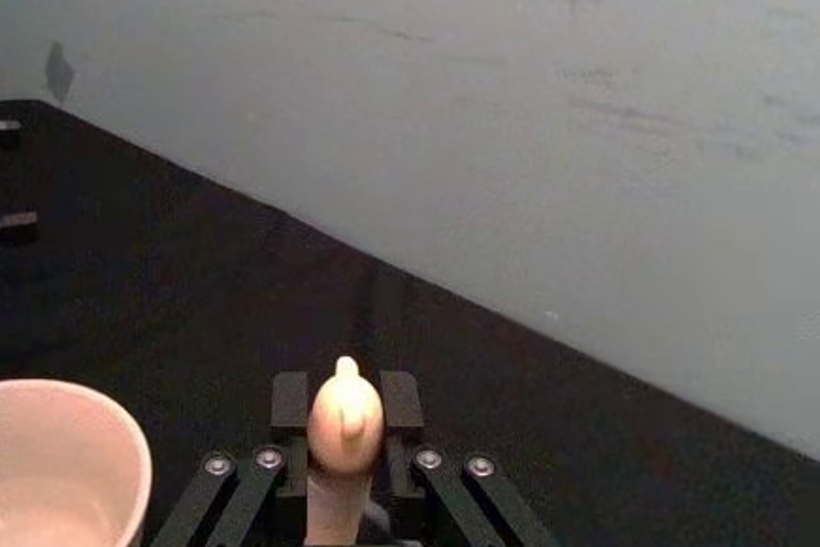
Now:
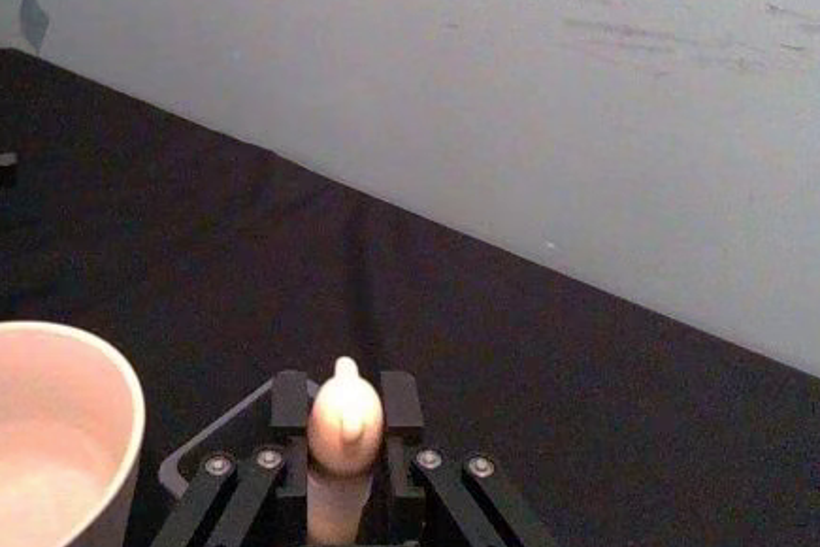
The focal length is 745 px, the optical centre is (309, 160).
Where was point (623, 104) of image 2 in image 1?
[625, 182]
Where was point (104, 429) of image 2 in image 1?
[111, 487]
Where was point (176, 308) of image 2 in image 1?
[186, 366]
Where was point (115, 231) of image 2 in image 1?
[130, 286]
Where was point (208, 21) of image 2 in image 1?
[227, 84]
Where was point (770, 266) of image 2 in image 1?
[770, 347]
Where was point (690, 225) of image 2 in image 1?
[692, 303]
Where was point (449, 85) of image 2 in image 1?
[458, 156]
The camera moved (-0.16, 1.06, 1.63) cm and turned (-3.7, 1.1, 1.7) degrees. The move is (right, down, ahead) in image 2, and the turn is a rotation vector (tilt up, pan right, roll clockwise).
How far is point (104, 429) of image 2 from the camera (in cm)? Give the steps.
In image 1: (111, 487)
Lens distortion: small
Without the rotation = (111, 487) rotated by (3.7, -1.1, -1.7) degrees = (110, 438)
Parallax in y = 438 - 429 = 9 px, too small to triangulate
Depth by eye ≈ 31.1 cm
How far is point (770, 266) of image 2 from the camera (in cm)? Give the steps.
In image 1: (770, 347)
Lens distortion: small
Without the rotation = (770, 347) rotated by (3.7, -1.1, -1.7) degrees = (749, 282)
Parallax in x = 749 - 770 = -21 px
Pixels from centre = 749 - 309 = 440 px
Depth = (focal length × move right - pixels from centre × move ahead) / parallax = (745 × (-0.16) - 440 × 1.63) / (-21) = (-119.2 - 717.2) / (-21) = -836.4 / (-21) = 39.8 cm
